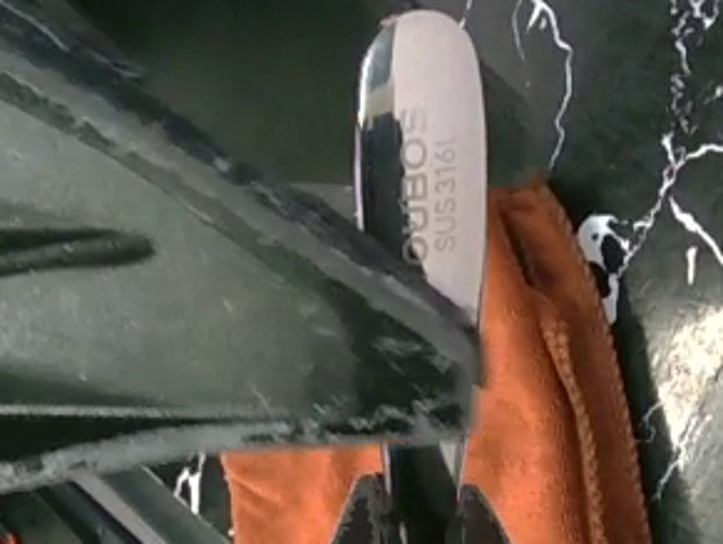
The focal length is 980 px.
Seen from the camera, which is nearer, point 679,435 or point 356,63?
point 356,63

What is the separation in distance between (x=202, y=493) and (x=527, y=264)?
0.700 feet

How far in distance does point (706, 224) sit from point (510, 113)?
0.560 feet

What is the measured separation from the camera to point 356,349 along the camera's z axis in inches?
3.61

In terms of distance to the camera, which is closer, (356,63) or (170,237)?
(170,237)

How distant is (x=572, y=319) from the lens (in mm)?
303

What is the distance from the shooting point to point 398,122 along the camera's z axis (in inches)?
4.12

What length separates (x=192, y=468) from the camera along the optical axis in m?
0.454

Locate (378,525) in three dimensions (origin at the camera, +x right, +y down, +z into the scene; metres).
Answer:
(0.002, 0.031, 0.117)

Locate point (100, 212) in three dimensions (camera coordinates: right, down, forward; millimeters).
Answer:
(-23, -5, 88)

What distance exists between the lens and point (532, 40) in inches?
13.16

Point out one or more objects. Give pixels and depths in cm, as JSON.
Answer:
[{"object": "grey metal fork", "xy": [426, 167], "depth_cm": 10.4}]

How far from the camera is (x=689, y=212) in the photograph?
11.63 inches

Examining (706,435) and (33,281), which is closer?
(33,281)

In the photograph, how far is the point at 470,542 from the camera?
11.0 centimetres

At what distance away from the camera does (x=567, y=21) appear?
1.068 ft

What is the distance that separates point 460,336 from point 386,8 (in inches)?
2.43
